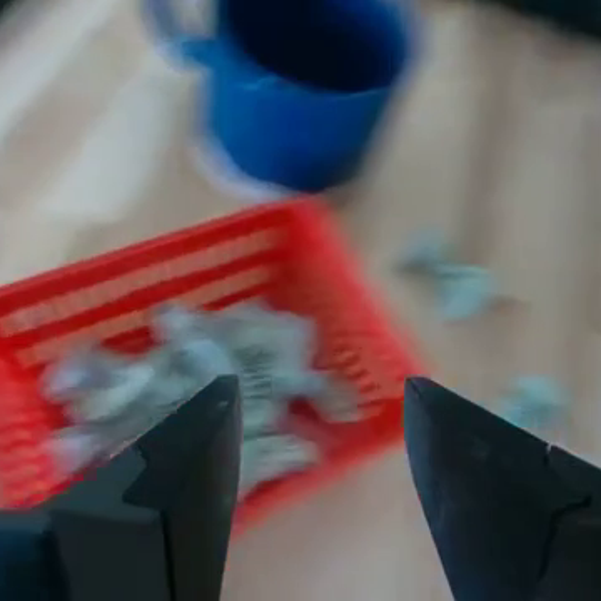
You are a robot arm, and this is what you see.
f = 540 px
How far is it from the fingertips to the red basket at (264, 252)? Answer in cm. 15.2
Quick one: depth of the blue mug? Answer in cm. 31.3
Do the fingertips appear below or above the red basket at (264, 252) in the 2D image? below
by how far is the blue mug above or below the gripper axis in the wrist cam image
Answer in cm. 8.4 up
